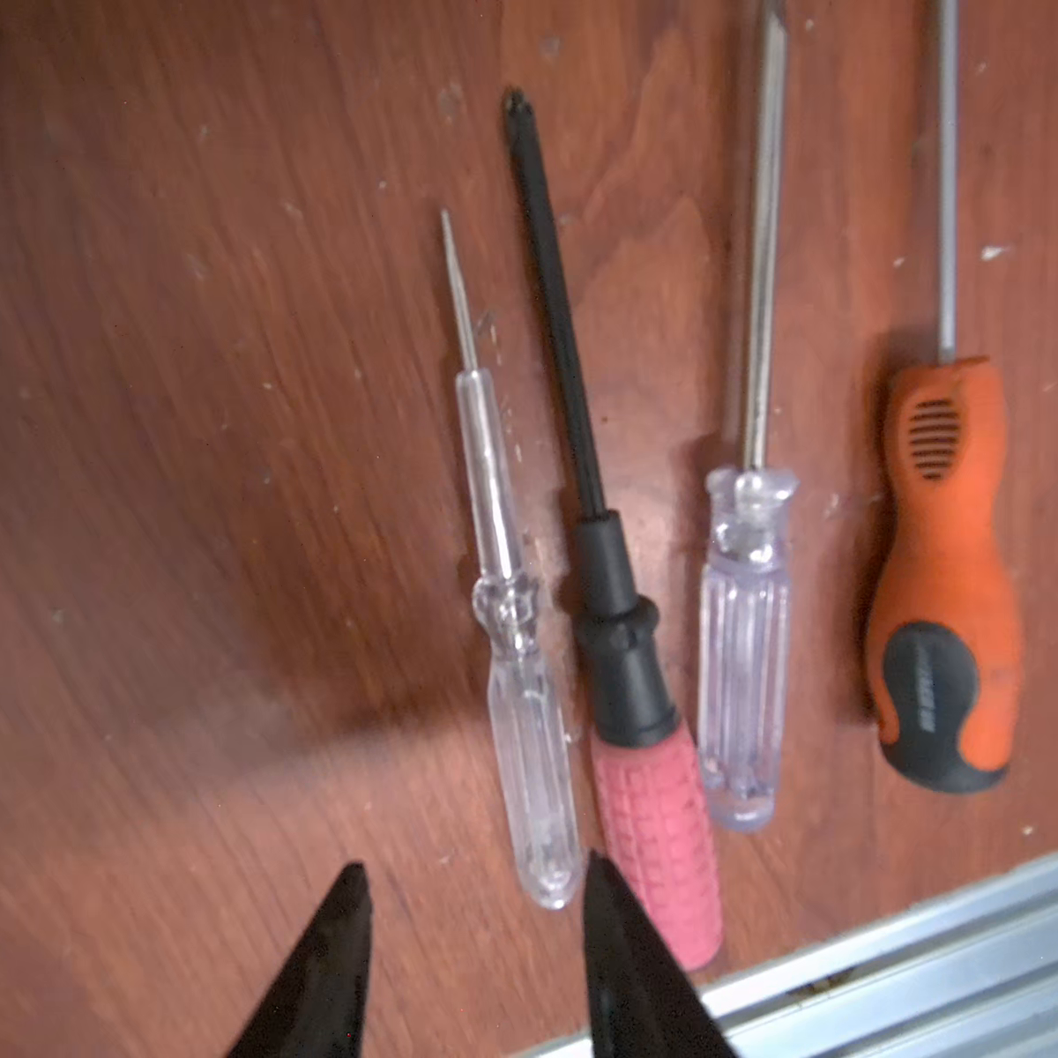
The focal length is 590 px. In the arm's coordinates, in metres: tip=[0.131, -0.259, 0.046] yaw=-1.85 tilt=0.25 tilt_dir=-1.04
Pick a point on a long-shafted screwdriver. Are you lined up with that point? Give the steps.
Long-shafted screwdriver: pixel (945, 666)
Where the gripper would land: (458, 736)
Error right in the picture ≈ 0.094 m
Error up in the picture ≈ 0.019 m
Picture right, in the arm's axes = (cos(yaw), sin(yaw)) = (cos(-1.85), sin(-1.85)) = (-0.276, -0.961)
Picture up, in the arm's axes = (-sin(yaw), cos(yaw)) = (0.961, -0.276)
Move = error right × picture right + error up × picture up = 0.094 × (-0.276, -0.961) + 0.019 × (0.961, -0.276) = (-0.008, -0.096) m
Goal = tip + move = (0.131, -0.259) + (-0.008, -0.096) = (0.123, -0.355) m
Length of the move = √((-0.008)² + (-0.096)²) = 0.096 m
Lined up (within 0.02 m)? 0.096 ≥ 0.02, so no
